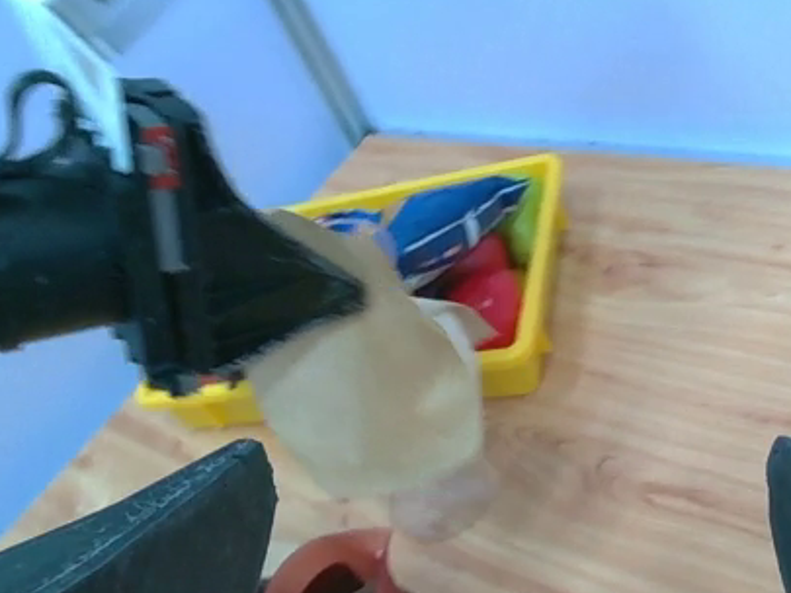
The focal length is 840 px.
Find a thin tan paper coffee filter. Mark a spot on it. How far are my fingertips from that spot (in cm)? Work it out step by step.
Where the fingertips would meet: pixel (487, 461), depth: about 14.9 cm
Thin tan paper coffee filter: pixel (366, 385), depth: about 35.3 cm
Forward = object depth - fingertip depth = 35.3 - 14.9 = 20.4 cm
Right of the fingertips: about -5.9 cm
Down from the fingertips: about -0.7 cm
Straight-line distance = sqrt(forward^2 + right^2 + down^2) = sqrt(20.4^2 + (-5.9)^2 + (-0.7)^2) = 21.2 cm
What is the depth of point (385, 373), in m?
0.35
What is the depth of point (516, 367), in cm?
63.1
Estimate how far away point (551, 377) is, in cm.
67.2
